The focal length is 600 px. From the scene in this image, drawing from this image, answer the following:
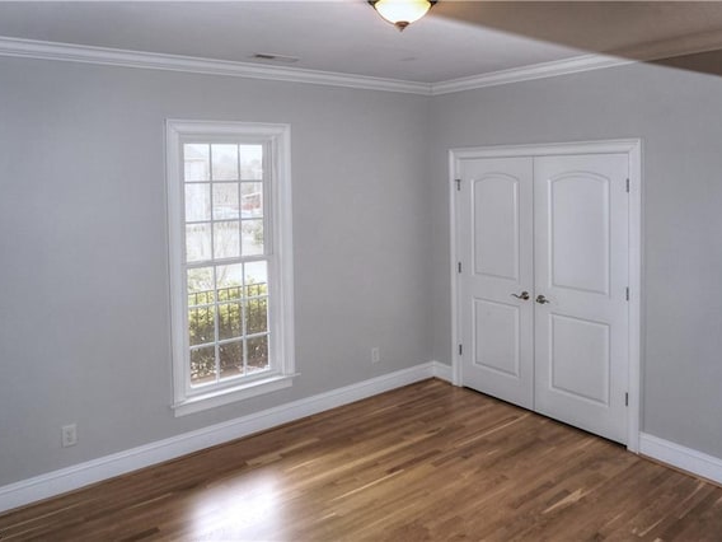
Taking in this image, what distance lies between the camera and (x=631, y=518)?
10.9 ft

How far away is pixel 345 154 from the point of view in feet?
15.8

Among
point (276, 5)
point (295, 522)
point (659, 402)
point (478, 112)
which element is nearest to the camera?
point (276, 5)

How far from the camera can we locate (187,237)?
4118 millimetres

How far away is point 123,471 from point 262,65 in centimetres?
287

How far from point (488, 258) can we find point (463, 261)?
0.29 metres

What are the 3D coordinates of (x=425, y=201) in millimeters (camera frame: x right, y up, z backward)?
(579, 625, -5418)

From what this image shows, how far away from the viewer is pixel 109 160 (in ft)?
12.1

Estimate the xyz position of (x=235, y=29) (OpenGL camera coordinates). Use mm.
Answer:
(-668, 1284, -3187)

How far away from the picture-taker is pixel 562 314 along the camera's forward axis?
4524mm

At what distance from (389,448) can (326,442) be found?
46cm

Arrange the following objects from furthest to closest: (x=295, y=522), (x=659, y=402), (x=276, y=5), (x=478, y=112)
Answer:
1. (x=478, y=112)
2. (x=659, y=402)
3. (x=295, y=522)
4. (x=276, y=5)

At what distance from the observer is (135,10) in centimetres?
278

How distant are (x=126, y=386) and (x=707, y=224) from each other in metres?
3.74

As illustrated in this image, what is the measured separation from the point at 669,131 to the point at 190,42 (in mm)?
2952

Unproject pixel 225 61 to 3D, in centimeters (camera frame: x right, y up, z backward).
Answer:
(-91, 140, -401)

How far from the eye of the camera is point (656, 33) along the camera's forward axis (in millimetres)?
3306

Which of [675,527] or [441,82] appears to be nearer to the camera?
[675,527]

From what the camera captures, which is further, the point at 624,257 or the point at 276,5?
the point at 624,257

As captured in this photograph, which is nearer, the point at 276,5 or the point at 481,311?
the point at 276,5

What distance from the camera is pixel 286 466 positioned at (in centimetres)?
393

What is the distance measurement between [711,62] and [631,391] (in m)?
2.11

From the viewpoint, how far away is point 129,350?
12.7 feet
